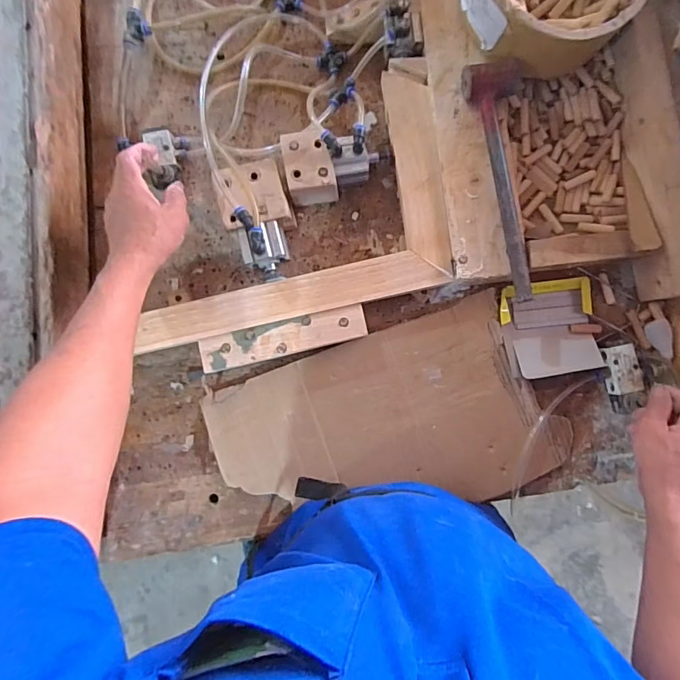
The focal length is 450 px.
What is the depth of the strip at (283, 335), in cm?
59.0
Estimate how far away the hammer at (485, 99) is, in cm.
58.7
